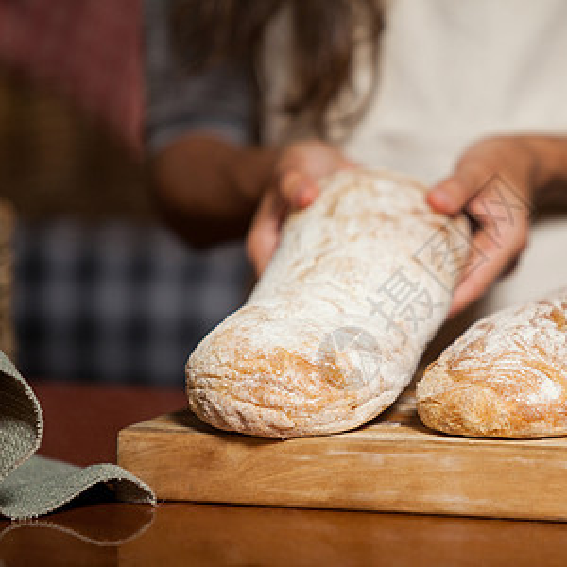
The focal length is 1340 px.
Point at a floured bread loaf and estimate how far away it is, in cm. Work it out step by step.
Position in the image: (333, 314)
Edge pixels: (227, 428), (428, 208)
Size in pixels = sqrt((428 - 227)^2 + (428 - 208)^2) = 298 px
Actual size ≈ 20.0 cm
Depth = focal length * actual size / size in pixels = 1340 * 20.0 / 298 = 89.9 cm
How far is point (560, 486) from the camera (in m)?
0.806
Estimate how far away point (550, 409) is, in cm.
83.6
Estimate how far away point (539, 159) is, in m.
1.130
